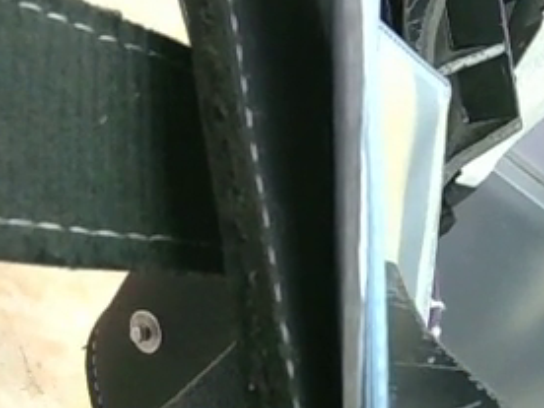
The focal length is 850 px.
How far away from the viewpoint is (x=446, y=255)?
799mm

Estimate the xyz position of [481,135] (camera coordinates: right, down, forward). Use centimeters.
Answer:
(5.9, -1.9, 23.6)

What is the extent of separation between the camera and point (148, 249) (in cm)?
8.5

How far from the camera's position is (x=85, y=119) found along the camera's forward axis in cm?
7.6

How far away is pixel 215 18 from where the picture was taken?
8.5 cm

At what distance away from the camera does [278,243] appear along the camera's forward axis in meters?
0.083

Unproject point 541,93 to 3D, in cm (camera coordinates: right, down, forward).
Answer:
(18.1, -7.4, 55.6)

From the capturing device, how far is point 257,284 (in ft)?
0.270

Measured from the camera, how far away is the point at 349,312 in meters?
0.087

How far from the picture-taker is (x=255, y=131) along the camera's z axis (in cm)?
8.4

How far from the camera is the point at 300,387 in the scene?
7.9 cm
